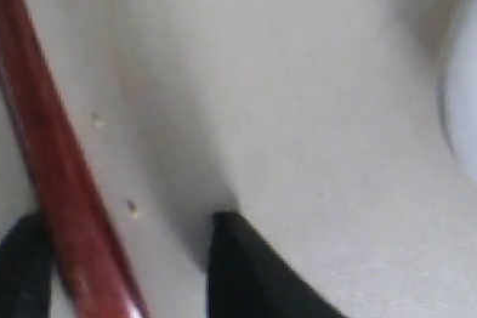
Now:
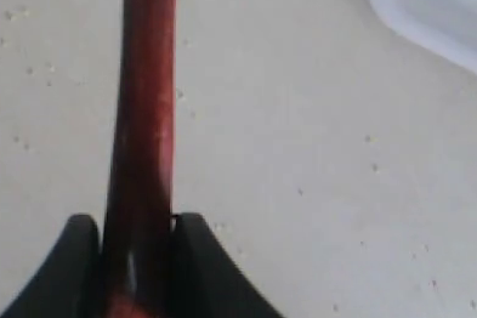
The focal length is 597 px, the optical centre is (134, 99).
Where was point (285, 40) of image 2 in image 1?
[285, 146]
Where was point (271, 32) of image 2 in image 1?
[261, 127]
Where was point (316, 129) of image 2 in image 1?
hidden
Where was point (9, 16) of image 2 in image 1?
out of view
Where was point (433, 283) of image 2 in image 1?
out of view
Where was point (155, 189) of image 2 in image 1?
moved
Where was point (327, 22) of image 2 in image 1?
[368, 130]
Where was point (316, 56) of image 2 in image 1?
[334, 182]
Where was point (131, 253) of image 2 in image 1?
moved
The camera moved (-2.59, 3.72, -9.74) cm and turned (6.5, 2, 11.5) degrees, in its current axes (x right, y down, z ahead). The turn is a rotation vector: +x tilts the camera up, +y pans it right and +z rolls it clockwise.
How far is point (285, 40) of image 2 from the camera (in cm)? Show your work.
Same point in image 1: (285, 146)
Lens distortion: small
Without the rotation = (285, 146) rotated by (-6.5, -2, -11.5) degrees = (278, 185)
Parallax in y = 185 − 40 = 145 px
Pixels from centre = 185 − 99 = 86 px
Depth = (focal length × move down − pixels from centre × move ahead) / parallax = (597 × 3.72 − 86 × (-9.74)) / 145 = (2220.84 − (-837.64)) / 145 = 3058.48 / 145 = 21.1 cm
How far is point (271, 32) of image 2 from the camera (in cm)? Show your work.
Same point in image 1: (261, 127)
Lens distortion: small
Without the rotation = (261, 127) rotated by (-6.5, -2, -11.5) degrees = (250, 171)
Parallax in y = 171 − 32 = 139 px
Pixels from centre = 171 − 99 = 72 px
Depth = (focal length × move down − pixels from centre × move ahead) / parallax = (597 × 3.72 − 72 × (-9.74)) / 139 = (2220.84 − (-701.28)) / 139 = 2922.12 / 139 = 21.0 cm
